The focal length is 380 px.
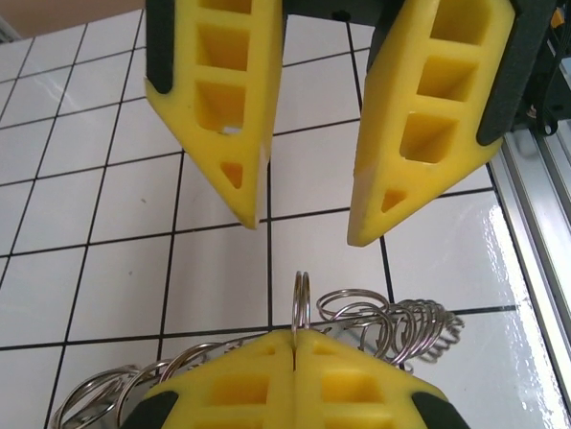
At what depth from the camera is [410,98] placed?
0.255 ft

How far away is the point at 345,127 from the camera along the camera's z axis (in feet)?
1.260

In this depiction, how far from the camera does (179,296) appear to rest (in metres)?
0.346

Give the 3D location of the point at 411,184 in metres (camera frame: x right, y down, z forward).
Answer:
(0.028, -0.007, 0.084)

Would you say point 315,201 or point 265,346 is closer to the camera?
point 265,346

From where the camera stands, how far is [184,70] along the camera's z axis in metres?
0.078

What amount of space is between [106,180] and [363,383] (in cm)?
42.9

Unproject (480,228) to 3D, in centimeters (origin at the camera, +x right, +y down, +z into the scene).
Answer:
(15.9, 1.2, 30.6)

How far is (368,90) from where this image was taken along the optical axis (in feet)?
0.366

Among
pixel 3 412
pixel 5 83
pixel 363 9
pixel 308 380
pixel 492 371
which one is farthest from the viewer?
pixel 5 83

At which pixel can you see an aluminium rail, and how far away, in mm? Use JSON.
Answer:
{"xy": [559, 228], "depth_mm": 291}

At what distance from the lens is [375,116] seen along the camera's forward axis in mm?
93

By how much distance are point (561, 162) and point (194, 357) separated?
1.137ft

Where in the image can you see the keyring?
(299, 303)

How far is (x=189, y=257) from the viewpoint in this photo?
14.26 inches

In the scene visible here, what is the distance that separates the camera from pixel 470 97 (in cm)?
7.7

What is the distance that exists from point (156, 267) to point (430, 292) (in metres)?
0.248

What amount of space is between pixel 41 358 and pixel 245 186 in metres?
0.373

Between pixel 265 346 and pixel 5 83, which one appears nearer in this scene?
pixel 265 346
